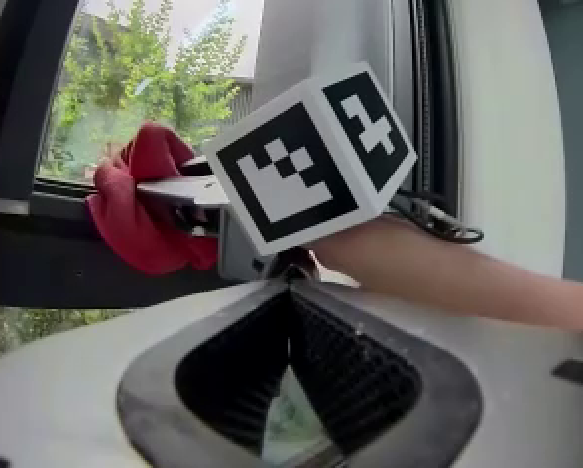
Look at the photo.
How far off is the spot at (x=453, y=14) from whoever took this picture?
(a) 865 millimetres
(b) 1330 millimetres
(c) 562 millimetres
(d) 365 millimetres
c

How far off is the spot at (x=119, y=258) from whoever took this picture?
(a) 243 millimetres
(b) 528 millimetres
a

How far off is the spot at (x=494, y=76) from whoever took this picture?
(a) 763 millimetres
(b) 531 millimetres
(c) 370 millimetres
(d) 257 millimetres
b

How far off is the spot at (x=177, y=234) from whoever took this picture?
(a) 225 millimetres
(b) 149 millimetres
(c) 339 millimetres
a

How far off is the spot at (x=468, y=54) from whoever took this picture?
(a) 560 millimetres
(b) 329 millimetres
a

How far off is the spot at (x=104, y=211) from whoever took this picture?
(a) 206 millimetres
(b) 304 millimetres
a

